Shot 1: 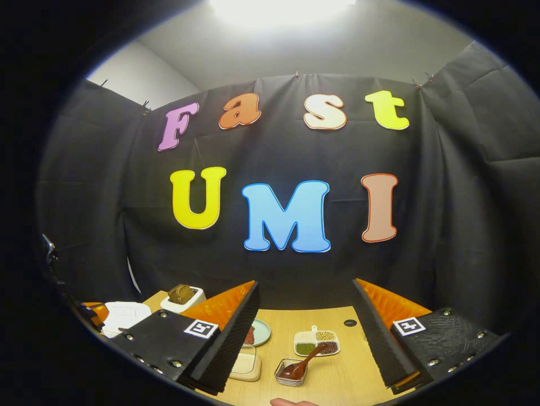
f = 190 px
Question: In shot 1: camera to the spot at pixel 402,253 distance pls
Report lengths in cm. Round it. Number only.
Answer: 59

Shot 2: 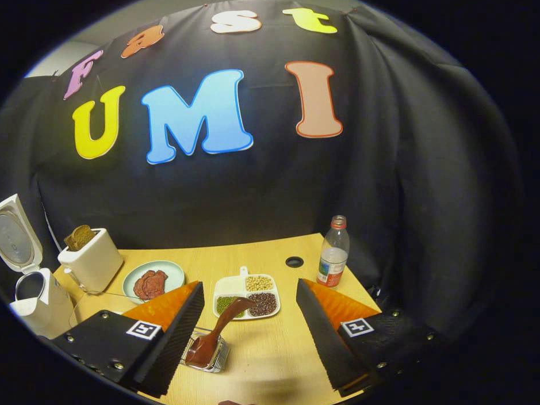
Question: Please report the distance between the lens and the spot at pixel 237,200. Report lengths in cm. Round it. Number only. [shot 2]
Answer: 56

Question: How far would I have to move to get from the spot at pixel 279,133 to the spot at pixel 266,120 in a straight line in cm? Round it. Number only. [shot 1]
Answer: 11

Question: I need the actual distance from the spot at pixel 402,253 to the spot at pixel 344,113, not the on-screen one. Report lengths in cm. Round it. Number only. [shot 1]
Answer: 76

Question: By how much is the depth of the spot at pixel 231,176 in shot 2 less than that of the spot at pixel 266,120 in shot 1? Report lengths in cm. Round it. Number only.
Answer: 21

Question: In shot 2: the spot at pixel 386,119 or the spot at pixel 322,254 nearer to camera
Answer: spot at pixel 322,254

